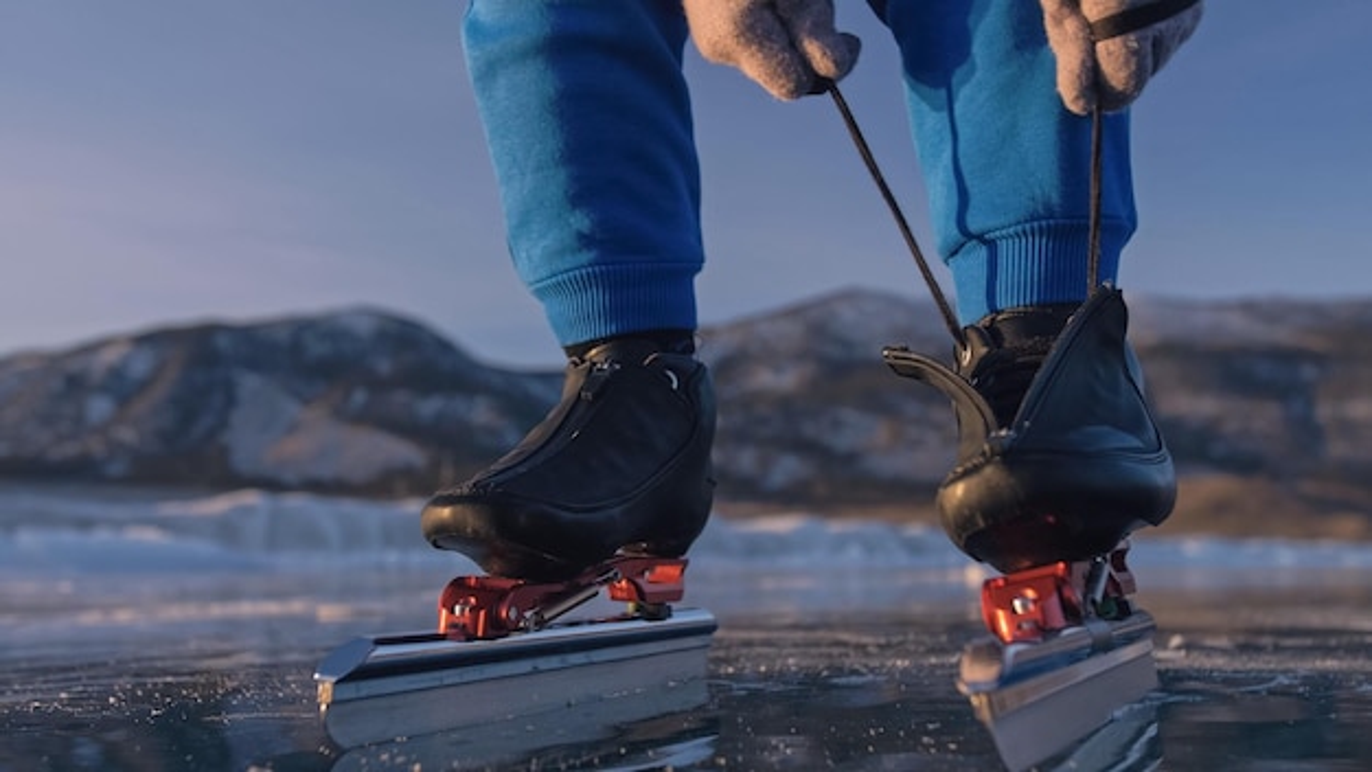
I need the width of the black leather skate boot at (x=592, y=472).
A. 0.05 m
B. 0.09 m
B.
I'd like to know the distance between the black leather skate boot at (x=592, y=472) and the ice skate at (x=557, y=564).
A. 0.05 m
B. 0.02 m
A.
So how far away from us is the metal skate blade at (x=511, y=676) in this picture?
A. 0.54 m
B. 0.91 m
B.
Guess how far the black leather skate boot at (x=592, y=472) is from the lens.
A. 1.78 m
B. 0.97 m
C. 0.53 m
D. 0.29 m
B.
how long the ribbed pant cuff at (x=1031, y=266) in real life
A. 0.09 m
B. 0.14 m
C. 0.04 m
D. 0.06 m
A.
